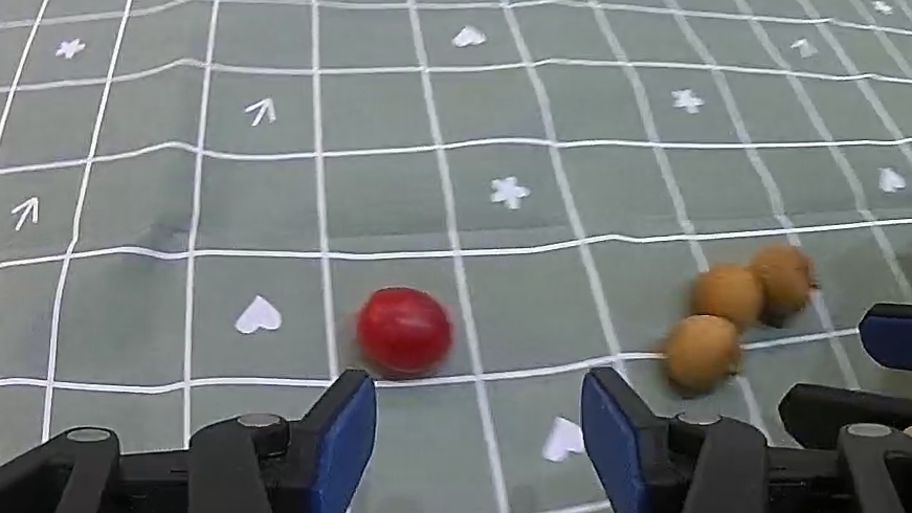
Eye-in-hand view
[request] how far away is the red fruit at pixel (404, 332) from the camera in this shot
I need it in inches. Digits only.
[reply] 9.2
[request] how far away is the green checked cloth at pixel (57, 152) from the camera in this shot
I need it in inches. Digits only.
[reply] 11.0
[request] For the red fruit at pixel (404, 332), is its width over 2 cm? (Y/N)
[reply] Y
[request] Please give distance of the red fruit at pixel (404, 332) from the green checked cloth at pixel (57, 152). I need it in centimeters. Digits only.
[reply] 16.3
